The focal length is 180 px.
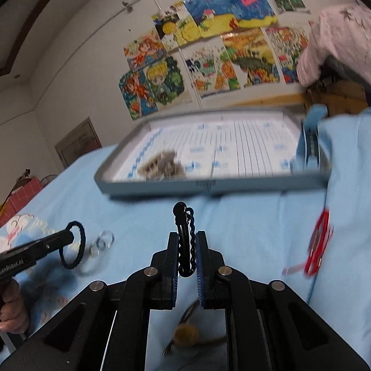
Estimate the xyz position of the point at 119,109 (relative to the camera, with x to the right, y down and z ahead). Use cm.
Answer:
(-52.2, -61.4, 124.4)

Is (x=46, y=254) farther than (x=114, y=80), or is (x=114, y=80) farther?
(x=114, y=80)

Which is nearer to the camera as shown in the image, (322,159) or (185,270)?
(185,270)

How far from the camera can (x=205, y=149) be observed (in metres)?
0.296

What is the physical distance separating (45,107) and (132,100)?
4.749ft

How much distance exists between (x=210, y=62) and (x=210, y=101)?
10.32 inches

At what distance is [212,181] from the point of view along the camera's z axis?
204mm

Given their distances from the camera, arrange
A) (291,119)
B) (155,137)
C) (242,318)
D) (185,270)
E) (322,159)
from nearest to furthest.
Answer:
1. (242,318)
2. (185,270)
3. (322,159)
4. (291,119)
5. (155,137)

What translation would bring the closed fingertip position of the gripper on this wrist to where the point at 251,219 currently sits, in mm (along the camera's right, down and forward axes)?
(69, -6, 46)

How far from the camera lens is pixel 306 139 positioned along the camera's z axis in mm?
175

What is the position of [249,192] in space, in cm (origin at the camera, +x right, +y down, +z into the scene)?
(7.9, 0.8, 20.5)

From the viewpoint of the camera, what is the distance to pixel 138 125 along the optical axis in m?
0.402

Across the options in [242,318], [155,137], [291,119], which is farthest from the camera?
[155,137]

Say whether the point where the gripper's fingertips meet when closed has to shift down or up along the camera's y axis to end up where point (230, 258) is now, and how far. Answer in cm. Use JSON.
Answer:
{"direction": "down", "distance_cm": 2.3}

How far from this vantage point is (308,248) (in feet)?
0.372

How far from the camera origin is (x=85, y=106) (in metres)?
1.331

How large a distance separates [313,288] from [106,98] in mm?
1583

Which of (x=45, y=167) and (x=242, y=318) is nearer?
(x=242, y=318)

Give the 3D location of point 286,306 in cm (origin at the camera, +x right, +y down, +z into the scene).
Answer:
(3.8, 4.5, 4.7)

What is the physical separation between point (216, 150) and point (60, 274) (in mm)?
304

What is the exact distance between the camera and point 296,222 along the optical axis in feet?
0.480

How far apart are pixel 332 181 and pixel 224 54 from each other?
3.329ft

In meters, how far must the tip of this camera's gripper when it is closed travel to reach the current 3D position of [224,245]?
0.053

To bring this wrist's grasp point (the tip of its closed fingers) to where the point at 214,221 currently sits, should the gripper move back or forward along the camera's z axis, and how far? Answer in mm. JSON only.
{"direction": "forward", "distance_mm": 66}

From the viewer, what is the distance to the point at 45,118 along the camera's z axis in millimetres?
1632

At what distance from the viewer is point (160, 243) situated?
0.625 ft

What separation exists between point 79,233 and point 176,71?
1096 mm
